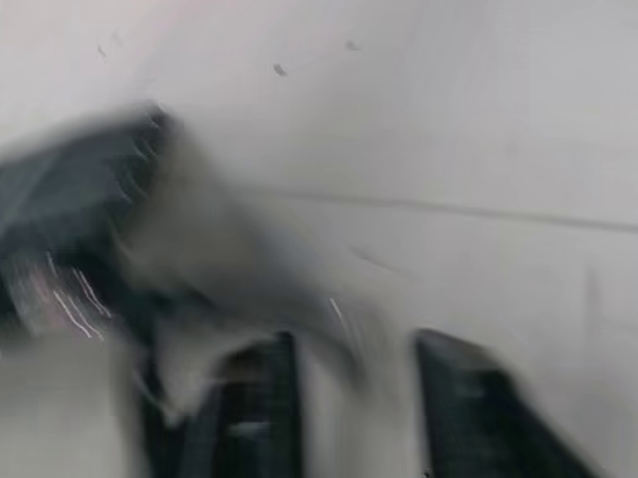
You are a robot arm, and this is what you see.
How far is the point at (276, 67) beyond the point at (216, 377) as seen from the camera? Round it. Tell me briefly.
6 inches more distance.
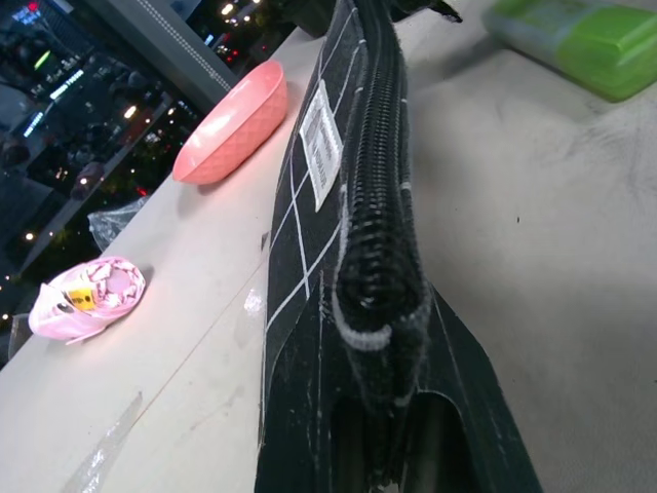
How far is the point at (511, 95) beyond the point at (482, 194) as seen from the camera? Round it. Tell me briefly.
1 inch more distance.
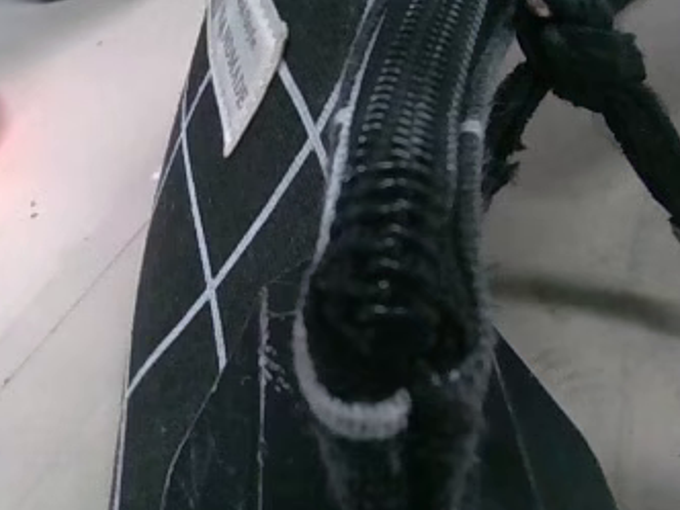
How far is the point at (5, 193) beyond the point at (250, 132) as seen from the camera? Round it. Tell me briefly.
7 inches more distance.
